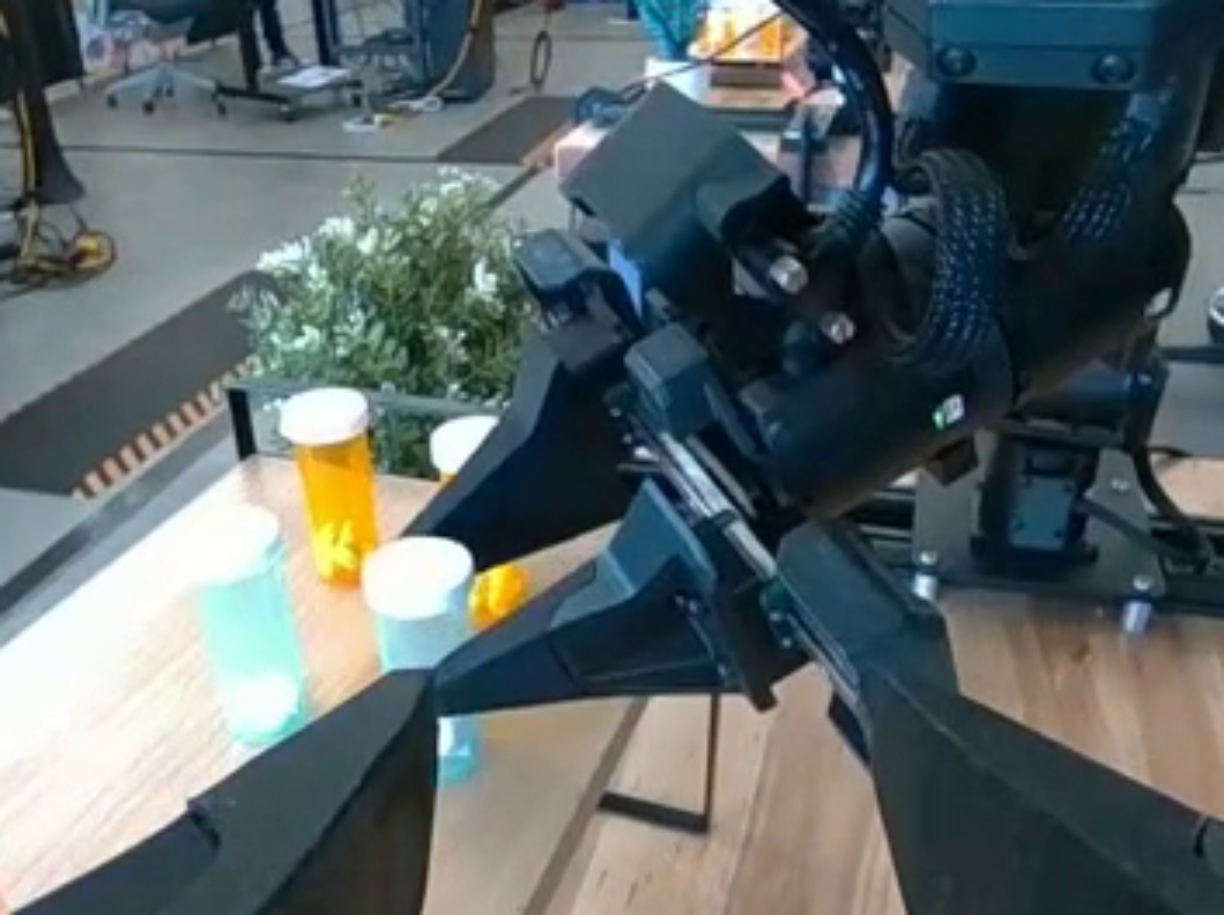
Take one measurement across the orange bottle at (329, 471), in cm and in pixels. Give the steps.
True size ≈ 6.6 cm
Opposite edges: (321, 388), (342, 584)
Size in pixels = √((342 − 321)² + (584 − 388)²) = 197 px
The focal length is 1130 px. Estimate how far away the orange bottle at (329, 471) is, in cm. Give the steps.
Distance from the camera = focal length × true size ÷ size in pixels = 1130 × 6.6 ÷ 197 = 37.9 cm
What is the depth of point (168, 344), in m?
3.26
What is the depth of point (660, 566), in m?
0.25
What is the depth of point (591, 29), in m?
5.38
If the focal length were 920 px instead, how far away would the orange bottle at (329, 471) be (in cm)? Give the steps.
Distance from the camera = focal length × true size ÷ size in pixels = 920 × 6.6 ÷ 197 = 30.8 cm
